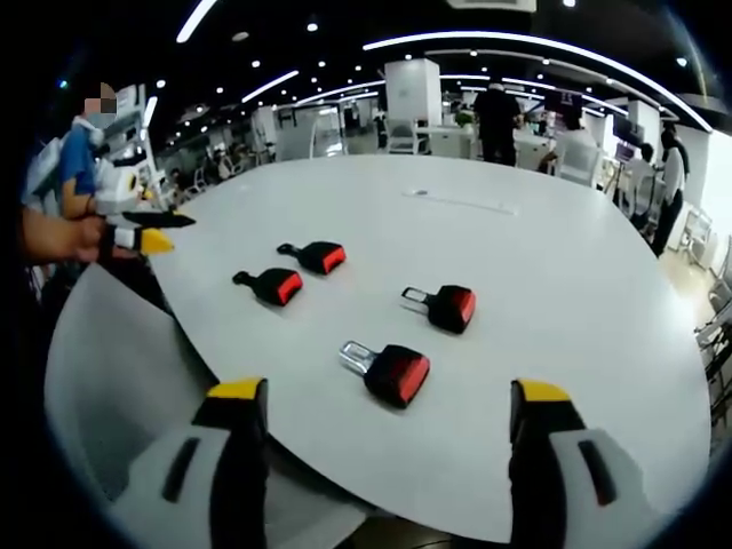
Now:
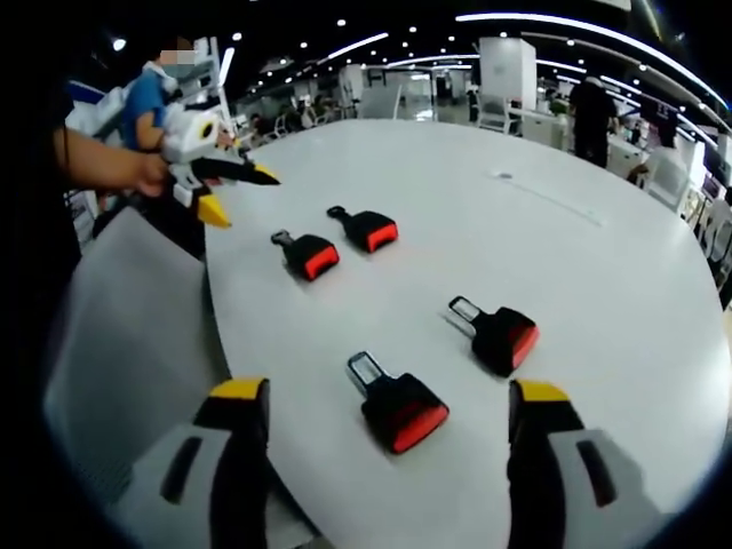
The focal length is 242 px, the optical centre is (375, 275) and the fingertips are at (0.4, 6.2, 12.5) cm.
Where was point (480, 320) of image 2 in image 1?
[429, 300]
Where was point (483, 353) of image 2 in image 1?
[438, 322]
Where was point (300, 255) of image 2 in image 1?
[269, 286]
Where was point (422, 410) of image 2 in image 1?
[412, 363]
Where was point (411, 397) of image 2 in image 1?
[398, 356]
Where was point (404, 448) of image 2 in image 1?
[408, 398]
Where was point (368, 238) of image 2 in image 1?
[323, 261]
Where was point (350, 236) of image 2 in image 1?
[304, 265]
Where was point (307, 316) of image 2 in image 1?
[287, 332]
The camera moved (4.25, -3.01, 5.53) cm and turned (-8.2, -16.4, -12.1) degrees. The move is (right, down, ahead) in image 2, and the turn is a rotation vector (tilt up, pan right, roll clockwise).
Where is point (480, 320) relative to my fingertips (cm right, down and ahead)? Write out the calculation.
Match in image 1: (429, 300)
Lens distortion: too large to triangulate
Depth ≈ 19.6 cm
Right of the camera ≈ 9.3 cm
Down from the camera ≈ 4.0 cm
Offset = (right, down, depth) - fingertips = (9.3, 4.0, 19.6) - (0.4, 6.2, 12.5) = (8.9, -2.2, 7.1) cm
Is that point where the fingertips would close? no
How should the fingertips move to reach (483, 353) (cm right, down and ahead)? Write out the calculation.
Match in image 1: (438, 322)
Lens distortion: too large to triangulate
Depth ≈ 18.1 cm
Right of the camera ≈ 9.0 cm
Down from the camera ≈ 6.6 cm
Offset = (right, down, depth) - fingertips = (9.0, 6.6, 18.1) - (0.4, 6.2, 12.5) = (8.6, 0.4, 5.6) cm
Is that point where the fingertips would close? no
